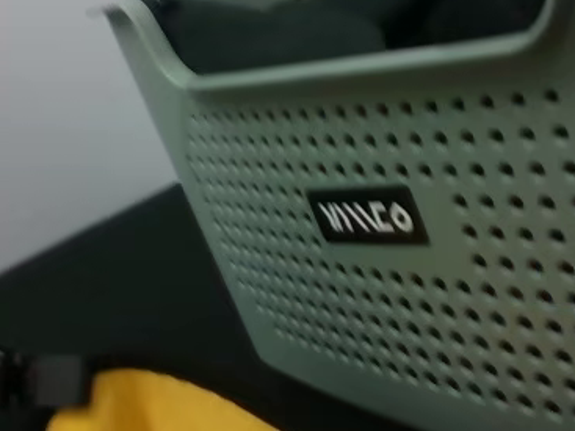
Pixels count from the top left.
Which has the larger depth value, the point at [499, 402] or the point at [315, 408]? The point at [315, 408].
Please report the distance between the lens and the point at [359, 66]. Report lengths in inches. 11 inches.
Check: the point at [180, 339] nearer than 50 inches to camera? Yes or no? Yes.
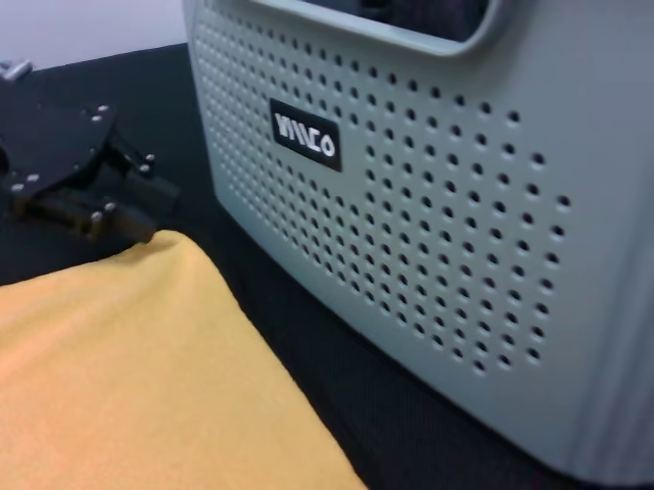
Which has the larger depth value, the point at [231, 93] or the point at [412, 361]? The point at [231, 93].
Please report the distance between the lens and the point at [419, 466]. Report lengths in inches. 10 inches.
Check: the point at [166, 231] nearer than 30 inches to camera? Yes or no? Yes.
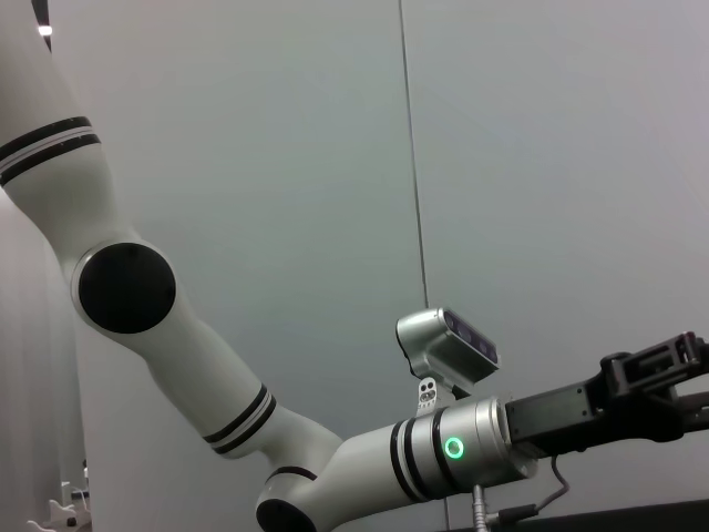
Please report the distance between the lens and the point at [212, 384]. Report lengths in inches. 21 inches.
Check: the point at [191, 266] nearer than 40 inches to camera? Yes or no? Yes.
